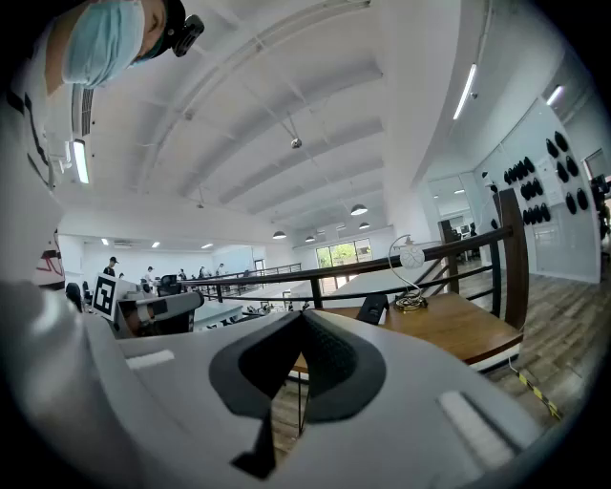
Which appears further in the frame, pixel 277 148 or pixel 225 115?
pixel 277 148

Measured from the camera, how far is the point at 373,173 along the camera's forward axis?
467.7cm

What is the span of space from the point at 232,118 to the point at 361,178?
451.0 cm

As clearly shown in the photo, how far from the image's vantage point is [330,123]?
2.756m

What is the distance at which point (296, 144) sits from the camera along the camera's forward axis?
217.9 centimetres

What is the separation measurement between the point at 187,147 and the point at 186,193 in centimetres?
206.4

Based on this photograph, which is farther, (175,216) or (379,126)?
(175,216)

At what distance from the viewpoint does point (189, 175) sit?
3270 millimetres

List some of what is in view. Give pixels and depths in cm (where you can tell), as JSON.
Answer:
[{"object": "table", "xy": [458, 329]}, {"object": "telephone", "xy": [372, 308], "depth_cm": 73.6}]

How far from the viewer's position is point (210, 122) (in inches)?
81.72

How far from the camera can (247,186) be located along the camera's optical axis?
14.887ft

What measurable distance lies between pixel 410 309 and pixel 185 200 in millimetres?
6308

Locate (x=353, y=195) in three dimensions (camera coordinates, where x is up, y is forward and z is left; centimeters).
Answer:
(193.8, 576.2, -216.0)

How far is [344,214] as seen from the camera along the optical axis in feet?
21.934

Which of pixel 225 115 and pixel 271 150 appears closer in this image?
pixel 225 115

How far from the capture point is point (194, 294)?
17.5 centimetres

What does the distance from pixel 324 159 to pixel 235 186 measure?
307.4cm

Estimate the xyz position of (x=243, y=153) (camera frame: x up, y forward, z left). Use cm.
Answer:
(224.5, 321.9, 149.2)
